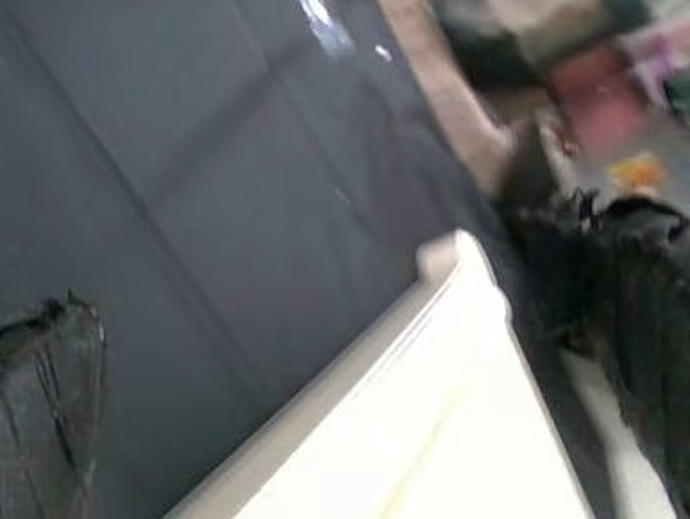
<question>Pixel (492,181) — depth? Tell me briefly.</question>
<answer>Depth: 98.5 centimetres.</answer>
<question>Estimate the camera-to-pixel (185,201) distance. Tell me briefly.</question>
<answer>Its depth is about 29.1 centimetres.</answer>
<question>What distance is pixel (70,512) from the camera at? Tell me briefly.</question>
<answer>Estimated at 8.3 centimetres.</answer>
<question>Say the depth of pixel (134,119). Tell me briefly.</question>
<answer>27.9 centimetres or so.</answer>
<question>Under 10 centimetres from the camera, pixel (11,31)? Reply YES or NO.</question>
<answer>NO.</answer>
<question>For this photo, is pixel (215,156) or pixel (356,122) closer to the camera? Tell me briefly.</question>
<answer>Pixel (215,156) sits closer.</answer>
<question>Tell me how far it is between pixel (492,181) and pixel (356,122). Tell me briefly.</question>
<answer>The distance is about 49.8 centimetres.</answer>
